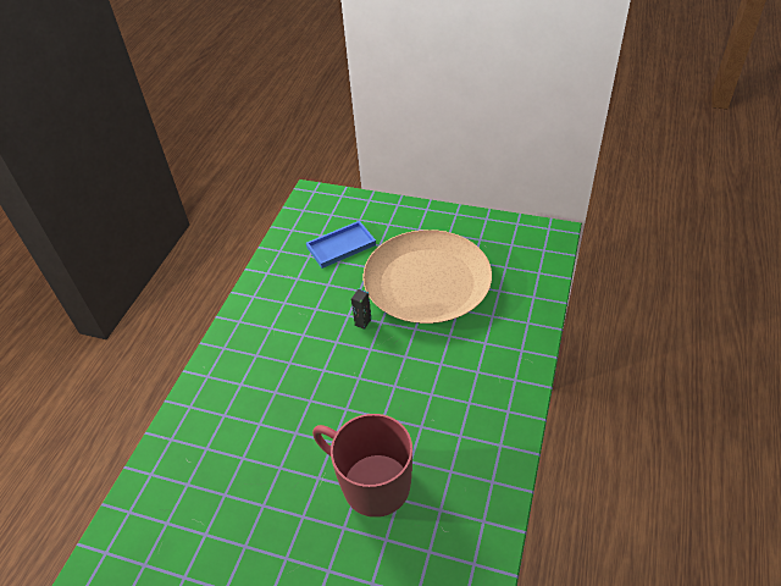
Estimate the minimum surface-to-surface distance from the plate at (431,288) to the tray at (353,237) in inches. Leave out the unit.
1

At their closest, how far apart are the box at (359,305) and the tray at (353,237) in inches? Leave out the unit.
5

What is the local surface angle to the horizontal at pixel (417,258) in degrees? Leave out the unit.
0

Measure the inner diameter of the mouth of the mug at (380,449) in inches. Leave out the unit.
3

